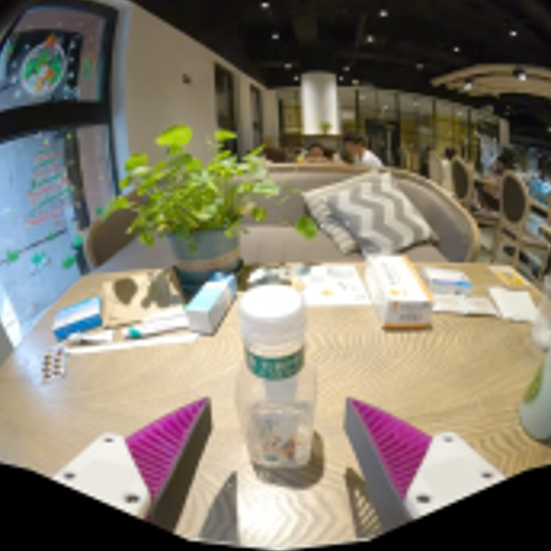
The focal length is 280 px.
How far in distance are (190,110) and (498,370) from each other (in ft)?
9.74

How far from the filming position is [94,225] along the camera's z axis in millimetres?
1085

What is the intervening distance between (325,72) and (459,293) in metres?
5.28

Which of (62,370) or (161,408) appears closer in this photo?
(161,408)

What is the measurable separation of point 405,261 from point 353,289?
0.356 feet

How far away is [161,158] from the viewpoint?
6.442 feet

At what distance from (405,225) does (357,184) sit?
316 millimetres

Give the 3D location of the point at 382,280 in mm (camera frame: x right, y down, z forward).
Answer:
(162, 5, 403)

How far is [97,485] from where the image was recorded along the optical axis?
0.186 feet

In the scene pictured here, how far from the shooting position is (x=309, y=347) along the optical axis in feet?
1.17

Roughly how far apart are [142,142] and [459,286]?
2007 millimetres

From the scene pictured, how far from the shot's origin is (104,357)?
346mm

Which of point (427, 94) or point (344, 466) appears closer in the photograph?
point (344, 466)

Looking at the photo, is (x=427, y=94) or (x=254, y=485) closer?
(x=254, y=485)

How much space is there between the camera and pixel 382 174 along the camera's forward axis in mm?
1281

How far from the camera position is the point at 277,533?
148 mm

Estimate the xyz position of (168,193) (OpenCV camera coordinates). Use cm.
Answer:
(-18.1, -14.1, 43.9)

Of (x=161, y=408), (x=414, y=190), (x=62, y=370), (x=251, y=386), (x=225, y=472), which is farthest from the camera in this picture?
(x=414, y=190)

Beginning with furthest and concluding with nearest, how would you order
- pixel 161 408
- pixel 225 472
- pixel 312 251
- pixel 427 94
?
pixel 427 94 → pixel 312 251 → pixel 161 408 → pixel 225 472

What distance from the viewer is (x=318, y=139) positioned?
4180 millimetres

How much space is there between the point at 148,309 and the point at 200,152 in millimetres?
2738

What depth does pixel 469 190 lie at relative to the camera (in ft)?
7.18

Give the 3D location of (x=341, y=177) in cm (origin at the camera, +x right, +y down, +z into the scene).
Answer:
(34.1, -51.9, 138.7)
